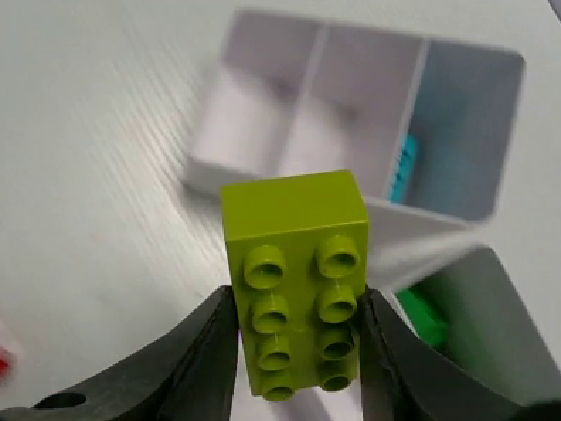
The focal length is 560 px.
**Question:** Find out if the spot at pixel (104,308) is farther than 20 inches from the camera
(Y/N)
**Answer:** N.

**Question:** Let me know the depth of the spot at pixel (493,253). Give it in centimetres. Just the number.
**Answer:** 25.0

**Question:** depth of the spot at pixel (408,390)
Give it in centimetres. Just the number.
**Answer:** 7.9

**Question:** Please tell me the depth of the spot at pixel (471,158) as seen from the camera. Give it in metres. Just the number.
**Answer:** 0.294

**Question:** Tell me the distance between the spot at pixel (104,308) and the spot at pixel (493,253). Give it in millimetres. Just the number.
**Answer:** 226

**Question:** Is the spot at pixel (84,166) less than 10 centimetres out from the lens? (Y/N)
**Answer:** N.

